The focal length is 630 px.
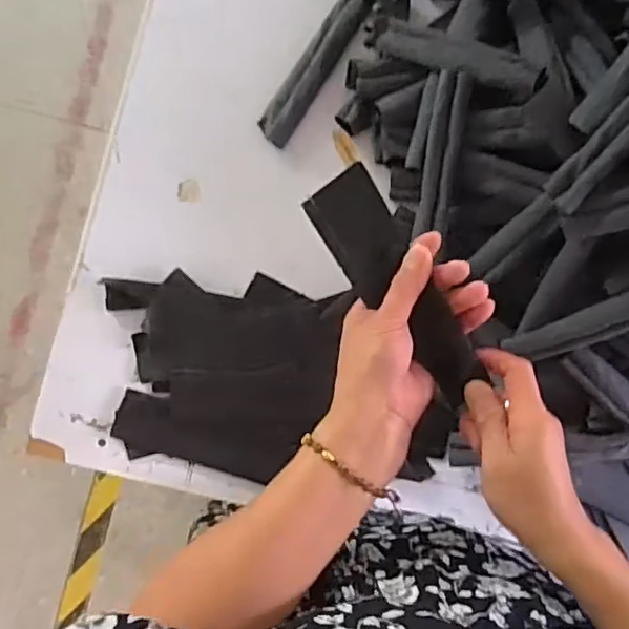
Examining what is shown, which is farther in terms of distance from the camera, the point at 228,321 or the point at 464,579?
the point at 228,321

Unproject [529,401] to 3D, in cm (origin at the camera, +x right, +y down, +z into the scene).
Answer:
(14.5, 5.9, 41.1)

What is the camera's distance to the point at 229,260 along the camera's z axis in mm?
676

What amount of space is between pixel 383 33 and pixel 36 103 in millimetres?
1145

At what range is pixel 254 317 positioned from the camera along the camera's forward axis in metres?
0.671

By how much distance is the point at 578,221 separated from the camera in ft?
1.728

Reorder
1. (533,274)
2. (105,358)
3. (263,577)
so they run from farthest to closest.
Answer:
(105,358) > (533,274) > (263,577)

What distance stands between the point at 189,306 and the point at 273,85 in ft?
0.812

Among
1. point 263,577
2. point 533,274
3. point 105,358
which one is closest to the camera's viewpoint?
point 263,577

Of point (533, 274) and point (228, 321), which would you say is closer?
point (533, 274)

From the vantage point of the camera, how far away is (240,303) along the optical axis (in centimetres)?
67.1

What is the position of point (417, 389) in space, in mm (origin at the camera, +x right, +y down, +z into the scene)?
(73, 53, 436)

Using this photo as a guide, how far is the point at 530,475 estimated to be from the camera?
39.6 centimetres

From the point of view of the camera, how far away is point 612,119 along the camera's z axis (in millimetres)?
496

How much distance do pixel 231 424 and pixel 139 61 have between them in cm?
38.9

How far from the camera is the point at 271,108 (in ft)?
2.235

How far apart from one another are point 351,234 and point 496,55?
29.2 centimetres

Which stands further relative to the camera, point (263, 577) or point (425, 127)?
point (425, 127)

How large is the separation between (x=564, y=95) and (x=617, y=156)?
12.0cm

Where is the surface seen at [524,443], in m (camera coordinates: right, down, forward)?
(0.138, 0.085, 0.400)

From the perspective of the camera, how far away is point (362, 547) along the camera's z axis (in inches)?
17.67

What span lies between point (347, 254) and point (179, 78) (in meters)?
0.345

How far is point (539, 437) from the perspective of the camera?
1.306 ft
